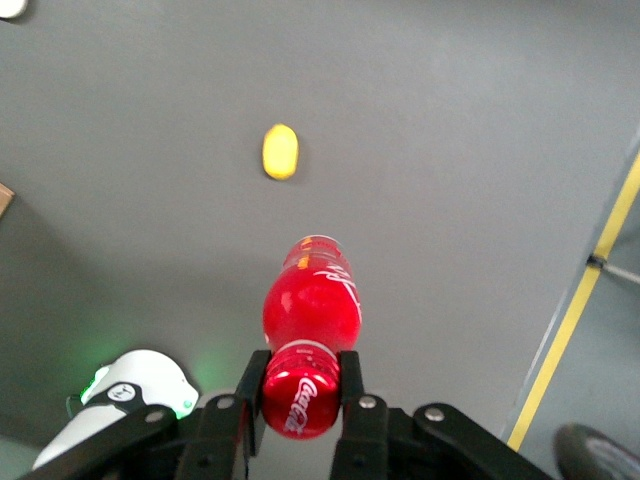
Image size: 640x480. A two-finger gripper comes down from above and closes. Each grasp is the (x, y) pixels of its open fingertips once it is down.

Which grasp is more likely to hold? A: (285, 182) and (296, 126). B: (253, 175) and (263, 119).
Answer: A

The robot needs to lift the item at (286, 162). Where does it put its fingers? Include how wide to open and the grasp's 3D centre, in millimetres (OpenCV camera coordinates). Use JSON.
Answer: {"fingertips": [[259, 151], [304, 152]], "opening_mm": 72, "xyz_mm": [-68, -140, 612]}

